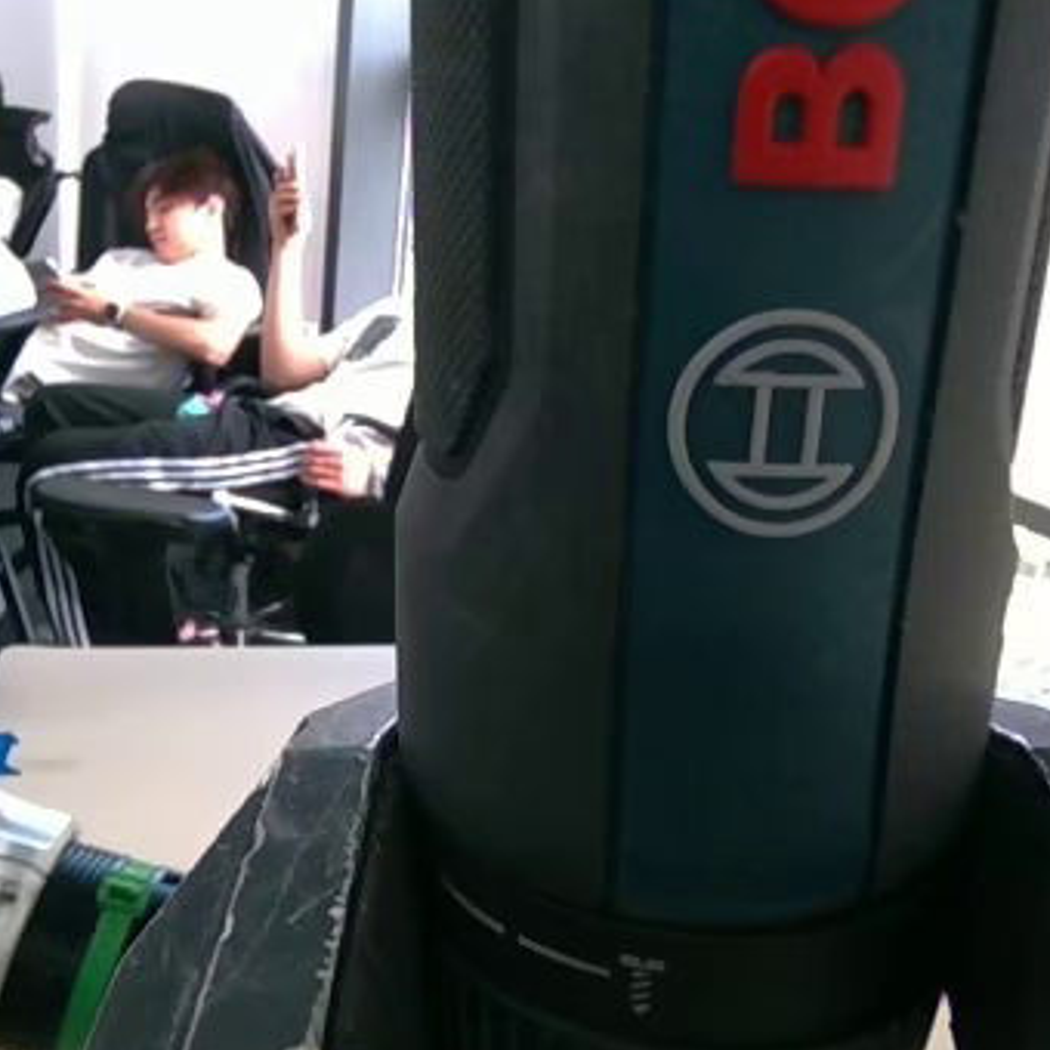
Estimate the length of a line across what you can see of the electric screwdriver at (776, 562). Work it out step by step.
Actual size ≈ 3.5 cm
Endpoints: (398, 553), (1010, 568)
Size in pixels = √((1010 − 398)² + (568 − 553)²) = 612 px
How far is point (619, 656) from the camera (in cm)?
6.5
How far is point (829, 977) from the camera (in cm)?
7.3
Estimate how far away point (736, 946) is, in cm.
7.1
